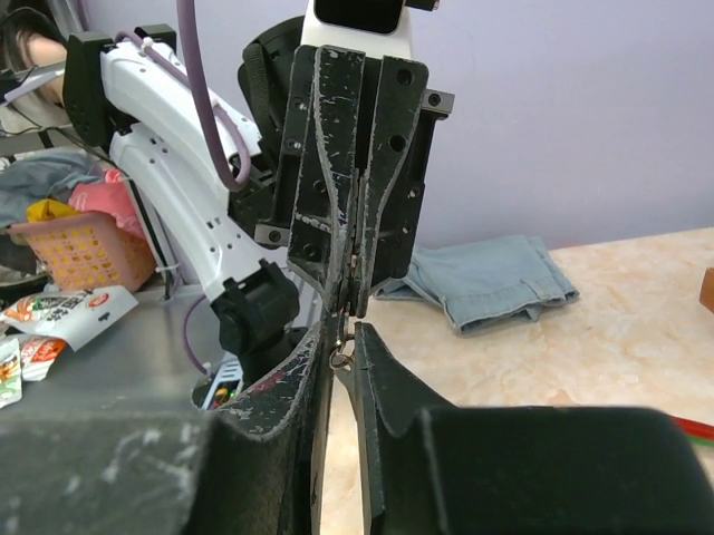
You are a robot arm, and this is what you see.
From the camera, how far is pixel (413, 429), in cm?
About 4.0 centimetres from the camera.
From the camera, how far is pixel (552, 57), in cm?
About 63.8 centimetres from the camera.
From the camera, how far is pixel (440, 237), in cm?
About 77.9 centimetres from the camera.
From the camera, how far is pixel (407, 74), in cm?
About 19.3 centimetres from the camera.
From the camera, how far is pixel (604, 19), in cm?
About 61.4 centimetres from the camera.
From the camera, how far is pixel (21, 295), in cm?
About 90.6 centimetres from the camera.
